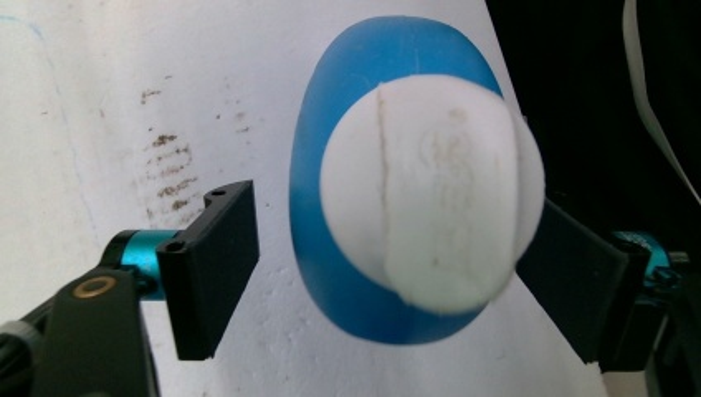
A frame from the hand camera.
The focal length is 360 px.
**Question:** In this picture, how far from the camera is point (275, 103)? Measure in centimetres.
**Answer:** 24.6 cm

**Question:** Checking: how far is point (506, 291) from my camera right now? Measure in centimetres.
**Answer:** 24.0 cm

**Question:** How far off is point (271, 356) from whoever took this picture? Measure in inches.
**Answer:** 9.3 in

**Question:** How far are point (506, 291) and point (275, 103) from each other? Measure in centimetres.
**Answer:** 20.2 cm

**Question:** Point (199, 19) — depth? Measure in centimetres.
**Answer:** 24.9 cm

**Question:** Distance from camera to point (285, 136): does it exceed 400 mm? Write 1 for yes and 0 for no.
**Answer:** 0

